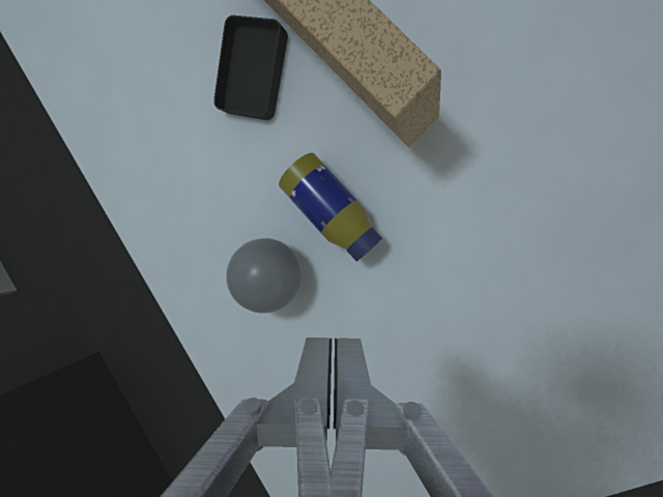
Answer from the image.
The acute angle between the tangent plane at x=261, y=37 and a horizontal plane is 0°.
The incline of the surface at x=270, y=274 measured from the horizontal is 37°.
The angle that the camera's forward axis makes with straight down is 17°.
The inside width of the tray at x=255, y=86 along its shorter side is 2.1 in.
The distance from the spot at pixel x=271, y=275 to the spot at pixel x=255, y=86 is 7.1 in.
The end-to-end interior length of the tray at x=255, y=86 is 3.1 in.
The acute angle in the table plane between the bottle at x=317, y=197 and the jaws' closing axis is 45°.
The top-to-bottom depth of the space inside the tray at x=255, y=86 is 0.6 in.
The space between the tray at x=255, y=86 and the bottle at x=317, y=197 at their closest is 2.3 in.
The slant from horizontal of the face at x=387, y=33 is 0°.
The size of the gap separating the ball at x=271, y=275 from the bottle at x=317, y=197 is 1.2 in.
